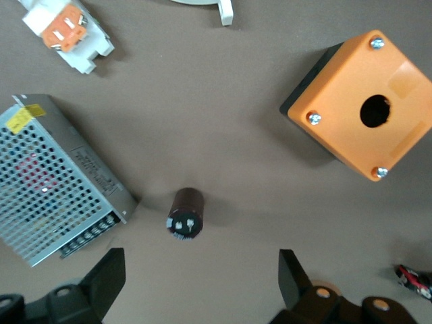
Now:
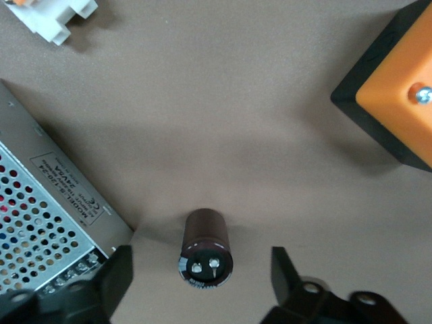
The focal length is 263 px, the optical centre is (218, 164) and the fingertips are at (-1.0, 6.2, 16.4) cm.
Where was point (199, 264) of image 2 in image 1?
[180, 222]
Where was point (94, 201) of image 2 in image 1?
[111, 180]
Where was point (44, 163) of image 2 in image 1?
[78, 153]
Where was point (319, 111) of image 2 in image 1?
[271, 119]
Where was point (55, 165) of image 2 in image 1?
[85, 155]
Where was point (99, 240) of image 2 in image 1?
[114, 206]
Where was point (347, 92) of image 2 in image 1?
[285, 107]
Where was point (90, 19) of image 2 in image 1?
[109, 55]
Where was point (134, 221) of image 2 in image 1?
[139, 195]
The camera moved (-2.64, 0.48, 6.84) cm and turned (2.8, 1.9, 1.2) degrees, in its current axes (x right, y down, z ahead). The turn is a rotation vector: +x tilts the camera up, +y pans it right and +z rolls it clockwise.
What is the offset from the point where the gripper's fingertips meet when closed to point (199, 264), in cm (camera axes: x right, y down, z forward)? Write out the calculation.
In image 1: (180, 222)
Lens distortion: small
Corrected for the turn = (180, 222) rotated by (-2.8, -1.9, -1.2) degrees = (172, 237)
Parallax in x = 172 - 199 = -27 px
Pixels from centre = 172 - 218 = -46 px
Depth = (focal length · move right - pixels from centre · move ahead) / parallax = (263 · (-2.64) - (-46) · 6.84) / (-27) = (-694.32 - (-314.64)) / (-27) = -379.68 / (-27) = 14.1 cm
Right of the camera = (x - centre x) · depth / focal length = (199 - 218) · 14.1 / 263 = -1.0 cm
Down from the camera = (y - centre y) · depth / focal length = (264 - 164) · 14.1 / 263 = 5.4 cm
From the fingertips = (right, down, depth) - fingertips = (-1.0, 5.4, 14.1) - (-1.0, 6.2, 16.4) = (0.0, -0.8, -2.3) cm
Between the fingers? maybe
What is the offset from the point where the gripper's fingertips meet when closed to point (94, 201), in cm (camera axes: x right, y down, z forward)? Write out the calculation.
In image 1: (111, 180)
Lens distortion: small
Corrected for the turn = (111, 180) rotated by (-2.8, -1.9, -1.2) degrees = (101, 196)
Parallax in x = 101 - 94 = 7 px, too small to triangulate
Depth ≈ 16.5 cm
Right of the camera = (x - centre x) · depth / focal length = (94 - 218) · 16.5 / 263 = -7.8 cm
Down from the camera = (y - centre y) · depth / focal length = (201 - 164) · 16.5 / 263 = 2.3 cm
From the fingertips = (right, down, depth) - fingertips = (-7.8, 2.3, 16.5) - (-1.0, 6.2, 16.4) = (-6.8, -3.9, 0.1) cm
Between the fingers? no
